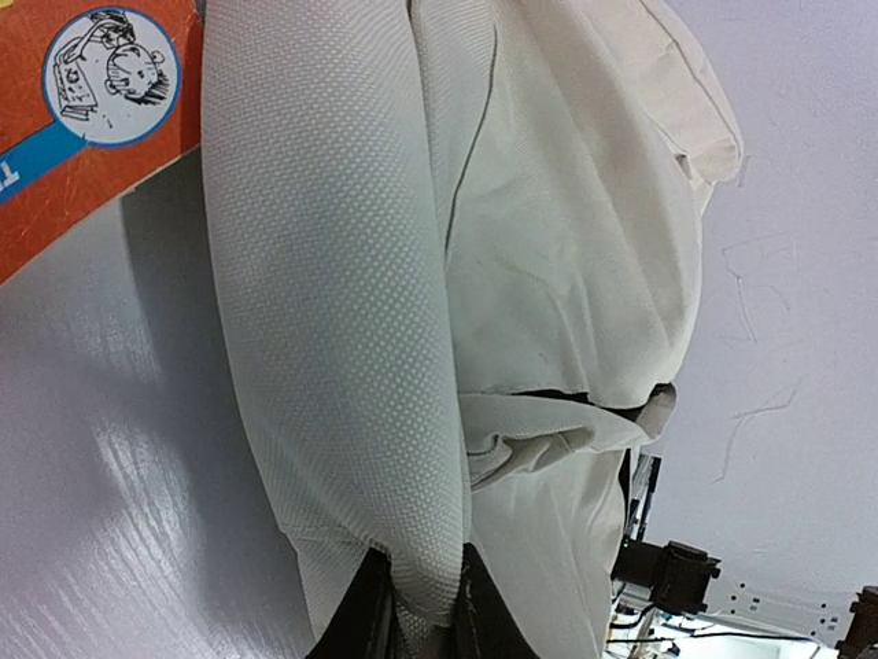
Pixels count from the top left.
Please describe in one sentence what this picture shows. The picture shows a pale fabric item lying on a light-coloured surface with part of it between black gripper fingers, beside a partly visible orange item bearing a round cartoon drawing and a blue band.
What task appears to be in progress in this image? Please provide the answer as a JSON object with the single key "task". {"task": "gripping or handling a piece of pale fabric"}
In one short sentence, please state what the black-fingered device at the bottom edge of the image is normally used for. It is normally used for grasping and holding objects.
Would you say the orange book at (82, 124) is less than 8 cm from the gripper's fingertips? no
